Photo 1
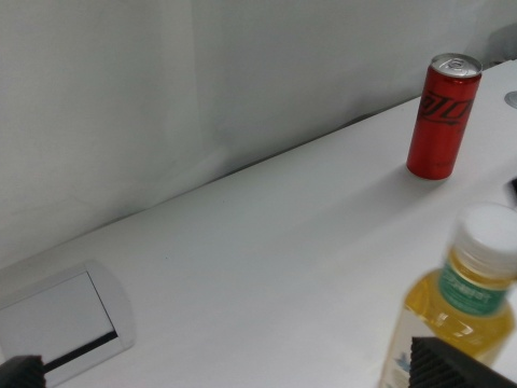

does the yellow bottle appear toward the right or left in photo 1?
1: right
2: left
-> 1
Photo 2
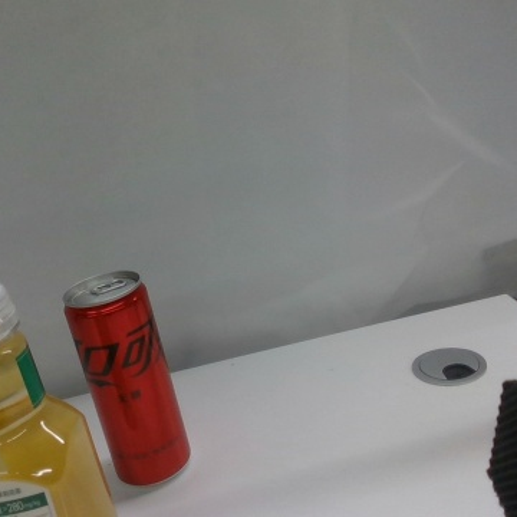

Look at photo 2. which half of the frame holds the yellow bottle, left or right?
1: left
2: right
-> 1
